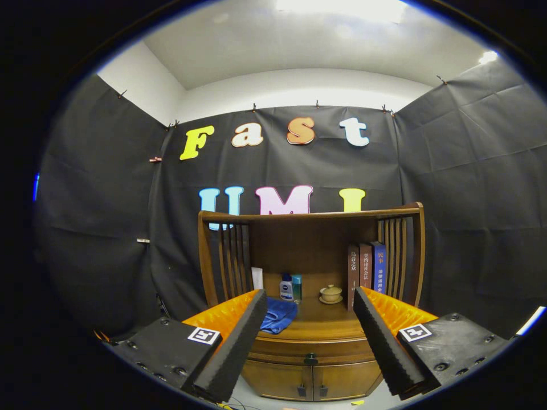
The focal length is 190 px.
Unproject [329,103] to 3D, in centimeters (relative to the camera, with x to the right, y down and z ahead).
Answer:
(42.1, -98.8, 130.3)

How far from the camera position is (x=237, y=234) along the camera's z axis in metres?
0.683

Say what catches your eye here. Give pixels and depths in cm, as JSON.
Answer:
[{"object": "lidded beige ceramic cup", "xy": [331, 294], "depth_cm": 56.4}, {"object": "crumpled blue cloth", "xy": [278, 315], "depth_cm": 44.1}, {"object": "brown wooden cabinet", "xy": [311, 341], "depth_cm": 34.2}, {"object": "small white-and-blue bottle", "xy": [286, 287], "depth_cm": 65.0}]

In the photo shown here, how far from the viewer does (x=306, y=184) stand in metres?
1.096

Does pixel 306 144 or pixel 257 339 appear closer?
pixel 257 339

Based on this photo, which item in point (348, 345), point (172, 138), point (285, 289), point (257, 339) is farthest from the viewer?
point (172, 138)

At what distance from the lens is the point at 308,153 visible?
3.758 feet

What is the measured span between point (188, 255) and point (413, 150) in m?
1.740

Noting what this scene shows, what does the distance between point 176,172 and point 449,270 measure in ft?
6.158

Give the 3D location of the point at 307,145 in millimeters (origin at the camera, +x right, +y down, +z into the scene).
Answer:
(213, -454, 1162)

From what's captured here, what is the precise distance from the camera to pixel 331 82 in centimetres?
138.8

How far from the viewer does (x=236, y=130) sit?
4.200 feet

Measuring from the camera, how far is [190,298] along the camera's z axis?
3.734 feet

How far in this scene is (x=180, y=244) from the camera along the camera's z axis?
115.9 centimetres

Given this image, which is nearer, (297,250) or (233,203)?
(297,250)

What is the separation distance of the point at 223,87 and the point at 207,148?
1.053 metres

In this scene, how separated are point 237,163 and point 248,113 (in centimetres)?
53.4

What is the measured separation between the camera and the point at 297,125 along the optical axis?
122.0cm
